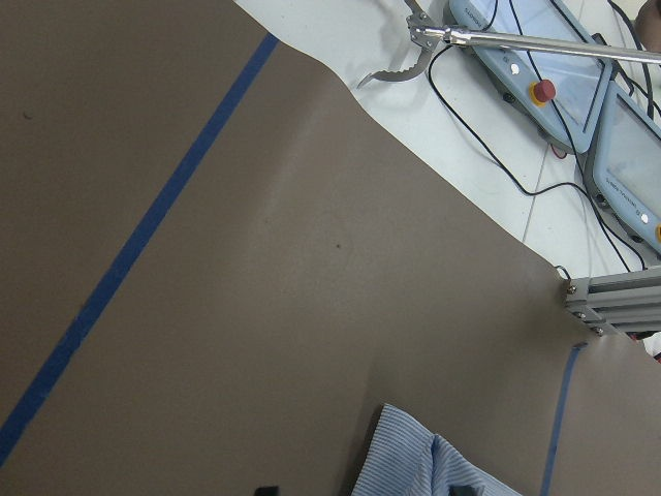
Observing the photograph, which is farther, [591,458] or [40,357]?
[591,458]

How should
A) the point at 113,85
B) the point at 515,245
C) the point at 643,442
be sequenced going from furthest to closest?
the point at 643,442 > the point at 515,245 > the point at 113,85

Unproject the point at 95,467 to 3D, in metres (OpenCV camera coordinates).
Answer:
(-0.123, 0.114, 0.251)

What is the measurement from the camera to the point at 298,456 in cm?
31.0

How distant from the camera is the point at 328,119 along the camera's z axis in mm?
373

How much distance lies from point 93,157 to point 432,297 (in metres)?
0.266

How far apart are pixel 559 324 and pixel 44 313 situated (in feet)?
1.432

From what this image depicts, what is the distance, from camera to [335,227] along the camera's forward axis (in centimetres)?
35.8

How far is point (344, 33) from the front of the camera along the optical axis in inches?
21.19

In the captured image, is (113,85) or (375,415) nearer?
(113,85)

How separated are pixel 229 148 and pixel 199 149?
0.068ft

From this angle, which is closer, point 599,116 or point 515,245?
point 515,245

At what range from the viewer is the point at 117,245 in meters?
0.277

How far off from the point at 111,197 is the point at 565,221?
617 mm

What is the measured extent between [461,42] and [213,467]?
0.532m

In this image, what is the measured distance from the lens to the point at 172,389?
278 mm

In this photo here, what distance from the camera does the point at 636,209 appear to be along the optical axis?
0.732m

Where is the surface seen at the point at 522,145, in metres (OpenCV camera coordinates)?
(0.266, -0.147, 0.670)

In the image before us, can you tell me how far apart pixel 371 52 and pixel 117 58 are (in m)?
0.331

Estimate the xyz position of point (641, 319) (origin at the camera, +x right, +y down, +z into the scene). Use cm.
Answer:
(28.5, 6.3, 43.9)

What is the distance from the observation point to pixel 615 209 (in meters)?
0.716

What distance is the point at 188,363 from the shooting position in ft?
0.936

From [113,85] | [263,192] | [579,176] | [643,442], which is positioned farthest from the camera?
[579,176]
